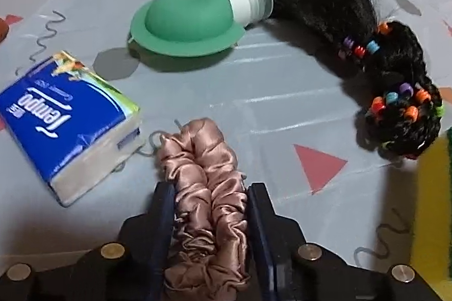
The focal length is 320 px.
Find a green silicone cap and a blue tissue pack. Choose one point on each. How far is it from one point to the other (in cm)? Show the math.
Green silicone cap: pixel (186, 21), depth ≈ 17.6 cm
Blue tissue pack: pixel (67, 120), depth ≈ 12.6 cm
Offset in the image plane ≈ 7.3 cm
Depth offset = 17.6 - 12.6 = 5.0 cm
Distance = √(offset in the image plane² + depth offset²) = √(7.3² + 5.0²) = 8.8 cm
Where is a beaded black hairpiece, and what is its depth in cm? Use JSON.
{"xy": [364, 40], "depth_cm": 16.3}
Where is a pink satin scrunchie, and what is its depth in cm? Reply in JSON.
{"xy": [202, 215], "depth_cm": 10.5}
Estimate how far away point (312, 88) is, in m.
0.173
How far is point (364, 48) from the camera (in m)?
0.163
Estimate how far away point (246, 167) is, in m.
0.140
